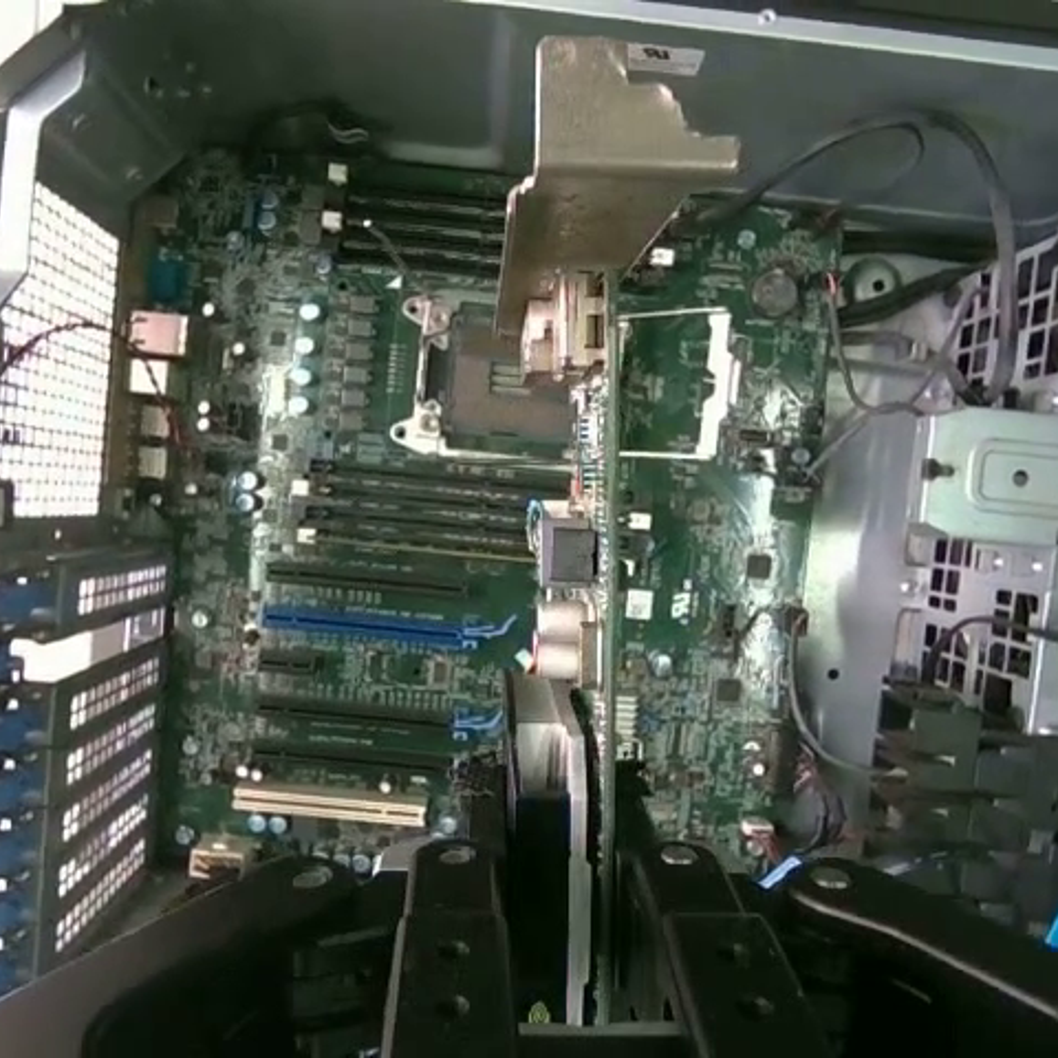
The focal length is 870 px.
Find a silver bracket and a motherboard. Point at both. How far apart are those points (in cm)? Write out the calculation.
Silver bracket: at (1001, 474), depth ≈ 31.8 cm
Motherboard: at (360, 463), depth ≈ 38.8 cm
Offset across the image ≈ 24.8 cm
Depth offset = 38.8 − 31.8 = 7.0 cm
Total distance = √(offset across the image² + depth offset²) = √(24.8² + 7.0²) = 25.8 cm
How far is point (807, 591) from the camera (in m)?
0.415
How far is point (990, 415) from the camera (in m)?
0.317
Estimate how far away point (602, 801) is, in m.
0.123
